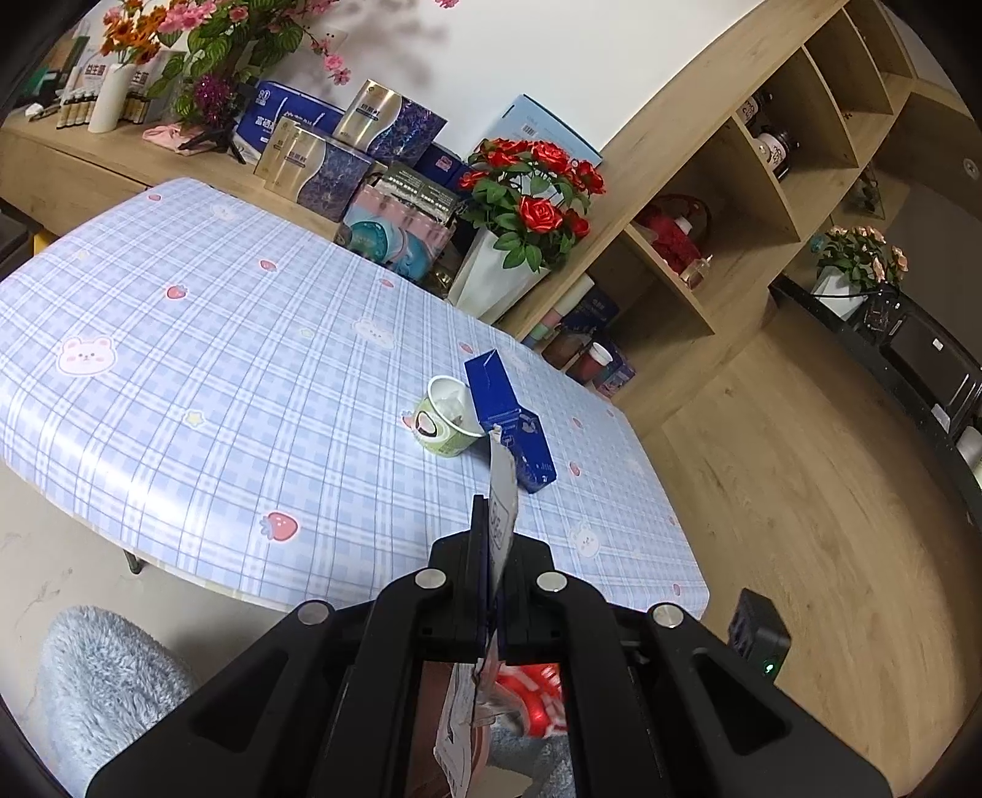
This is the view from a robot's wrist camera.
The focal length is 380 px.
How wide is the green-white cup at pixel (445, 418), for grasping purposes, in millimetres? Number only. 84
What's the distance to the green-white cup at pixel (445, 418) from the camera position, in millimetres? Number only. 381
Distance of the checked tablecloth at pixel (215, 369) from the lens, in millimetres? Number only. 288
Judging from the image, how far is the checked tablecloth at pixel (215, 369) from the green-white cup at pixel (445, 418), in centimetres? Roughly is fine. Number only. 24
